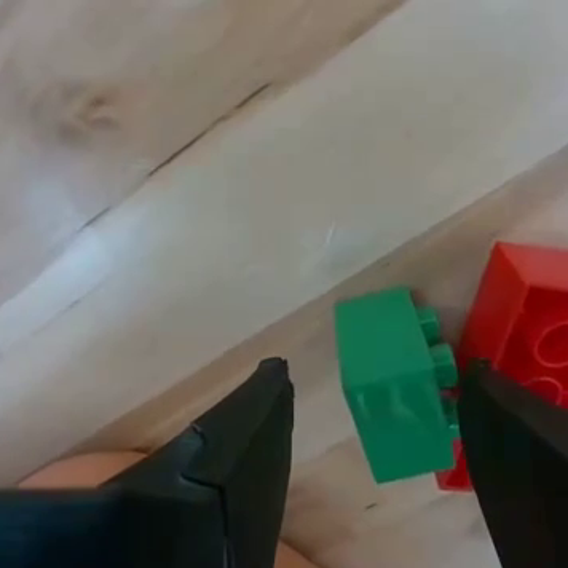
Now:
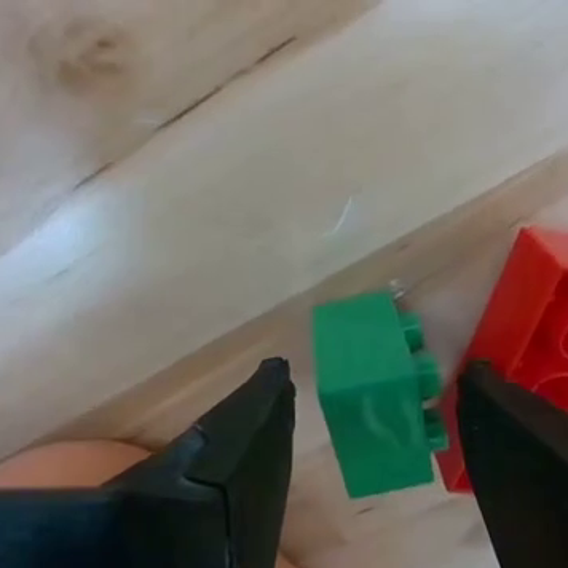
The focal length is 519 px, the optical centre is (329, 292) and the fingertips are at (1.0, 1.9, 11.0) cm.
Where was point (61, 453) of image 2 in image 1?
[84, 464]
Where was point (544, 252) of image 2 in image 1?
[512, 268]
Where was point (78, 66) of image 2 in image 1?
[76, 124]
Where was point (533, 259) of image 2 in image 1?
[504, 273]
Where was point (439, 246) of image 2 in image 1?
[421, 261]
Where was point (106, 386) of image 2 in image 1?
[123, 401]
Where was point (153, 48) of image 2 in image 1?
[144, 103]
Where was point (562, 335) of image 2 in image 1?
[536, 343]
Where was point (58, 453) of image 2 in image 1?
[81, 464]
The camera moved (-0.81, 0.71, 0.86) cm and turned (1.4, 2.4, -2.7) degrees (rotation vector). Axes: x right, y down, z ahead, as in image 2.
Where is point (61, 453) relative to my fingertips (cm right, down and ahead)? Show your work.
Same point in image 1: (84, 464)
Lens distortion: small
Without the rotation = (84, 464) rotated by (-1.4, -2.4, 2.7) degrees = (46, 469)
Shift in y = 469 - 453 = 16 px
Pixels from centre = 469 - 292 = 177 px
Depth = (focal length · move down - pixels from centre · move ahead) / shift = (519 · 0.71 - 177 · 0.86) / 16 = (368.49 - 152.22) / 16 = 216.27 / 16 = 13.5 cm
Right of the camera ≈ -7.1 cm
Down from the camera ≈ 4.3 cm
Offset = (right, down, depth) - fingertips = (-7.1, 4.3, 13.5) - (1.0, 1.9, 11.0) = (-8.1, 2.4, 2.5) cm
Between the fingers? no
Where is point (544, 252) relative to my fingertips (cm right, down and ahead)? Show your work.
Same point in image 1: (512, 268)
Lens distortion: small
Without the rotation = (512, 268) rotated by (-1.4, -2.4, 2.7) degrees = (488, 289)
Shift in x = 488 - 544 = -56 px
Pixels from centre = 488 - 329 = 159 px
Depth = (focal length · move right - pixels from centre · move ahead) / shift = (519 · (-0.81) - 159 · 0.86) / (-56) = (-420.39 - 136.74) / (-56) = -557.13 / (-56) = 9.9 cm
Right of the camera = (x - centre x) · depth / focal length = (544 - 329) · 9.9 / 519 = 4.1 cm
Down from the camera = (y - centre y) · depth / focal length = (252 - 292) · 9.9 / 519 = -0.8 cm
Offset = (right, down, depth) - fingertips = (4.1, -0.8, 9.9) - (1.0, 1.9, 11.0) = (3.1, -2.7, -1.1) cm
Between the fingers? no
